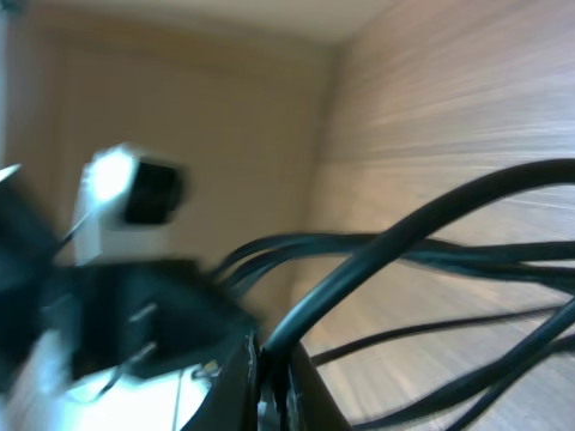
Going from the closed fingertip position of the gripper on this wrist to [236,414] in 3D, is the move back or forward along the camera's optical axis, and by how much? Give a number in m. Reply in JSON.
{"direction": "back", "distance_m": 0.036}

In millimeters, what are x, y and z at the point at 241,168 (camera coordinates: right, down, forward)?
(-111, -113, 928)

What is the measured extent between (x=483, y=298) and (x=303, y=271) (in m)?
0.597

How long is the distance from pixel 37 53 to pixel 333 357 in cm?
88.1

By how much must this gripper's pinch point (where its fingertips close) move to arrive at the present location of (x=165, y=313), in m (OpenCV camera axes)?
(-0.058, 0.015, 0.101)

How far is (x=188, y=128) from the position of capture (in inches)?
35.08

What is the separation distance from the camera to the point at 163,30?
0.846 metres

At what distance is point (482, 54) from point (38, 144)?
0.881 metres

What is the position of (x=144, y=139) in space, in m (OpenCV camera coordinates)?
(-0.330, -0.175, 0.880)

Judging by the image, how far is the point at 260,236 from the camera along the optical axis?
971 millimetres

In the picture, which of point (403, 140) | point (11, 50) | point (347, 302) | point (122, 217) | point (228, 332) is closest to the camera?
point (228, 332)

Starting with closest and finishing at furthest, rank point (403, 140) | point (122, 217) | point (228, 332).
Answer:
point (228, 332) < point (122, 217) < point (403, 140)

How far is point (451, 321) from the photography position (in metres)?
0.418

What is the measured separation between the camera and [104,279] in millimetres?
198

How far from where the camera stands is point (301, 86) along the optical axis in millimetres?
921

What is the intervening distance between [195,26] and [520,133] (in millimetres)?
736

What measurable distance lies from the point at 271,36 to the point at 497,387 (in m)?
0.810

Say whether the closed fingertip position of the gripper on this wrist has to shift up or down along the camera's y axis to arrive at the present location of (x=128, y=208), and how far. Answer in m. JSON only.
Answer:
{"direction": "up", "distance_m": 0.038}

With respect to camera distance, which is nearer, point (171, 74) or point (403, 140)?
point (403, 140)

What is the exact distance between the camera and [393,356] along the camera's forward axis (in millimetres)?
519

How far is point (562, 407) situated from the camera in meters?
0.291

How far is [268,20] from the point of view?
83.0 centimetres

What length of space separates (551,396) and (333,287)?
310 millimetres

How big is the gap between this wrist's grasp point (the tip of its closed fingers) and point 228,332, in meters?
0.092

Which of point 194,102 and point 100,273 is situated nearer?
point 100,273

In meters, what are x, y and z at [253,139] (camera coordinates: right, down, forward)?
(-0.082, -0.181, 0.922)

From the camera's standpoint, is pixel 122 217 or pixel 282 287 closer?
pixel 122 217
